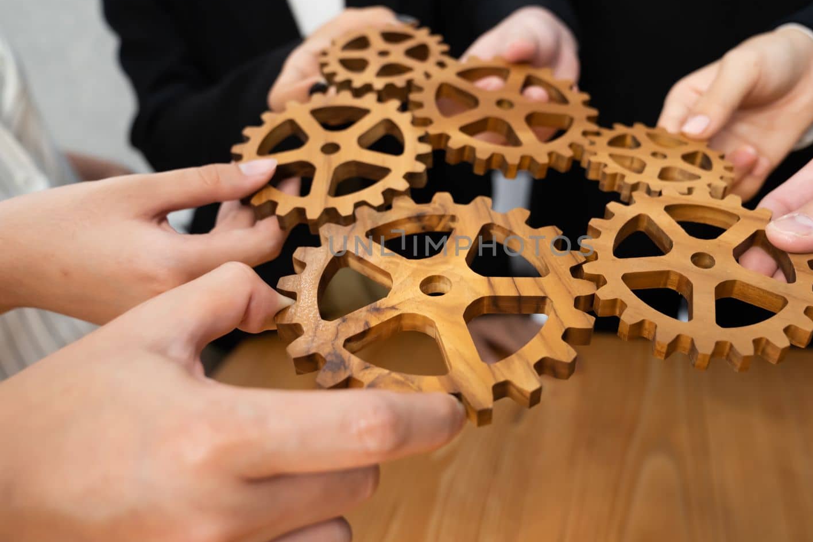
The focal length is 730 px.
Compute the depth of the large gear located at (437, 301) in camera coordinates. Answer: 234mm
